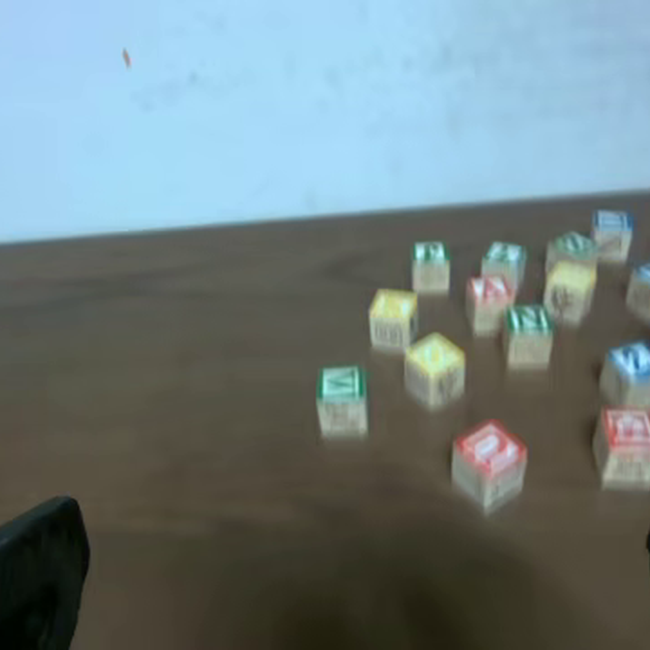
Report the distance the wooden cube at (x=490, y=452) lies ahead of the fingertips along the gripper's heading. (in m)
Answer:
Approximately 0.187 meters
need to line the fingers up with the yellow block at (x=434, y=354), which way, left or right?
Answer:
Right
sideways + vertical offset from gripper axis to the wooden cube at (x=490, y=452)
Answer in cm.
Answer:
6.9 centimeters right, 13.1 centimeters down
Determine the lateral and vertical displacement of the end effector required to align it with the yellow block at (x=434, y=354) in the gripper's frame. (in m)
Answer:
0.046 meters right, 0.114 meters down
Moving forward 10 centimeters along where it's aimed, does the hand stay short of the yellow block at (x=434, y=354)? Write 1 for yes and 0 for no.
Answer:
1
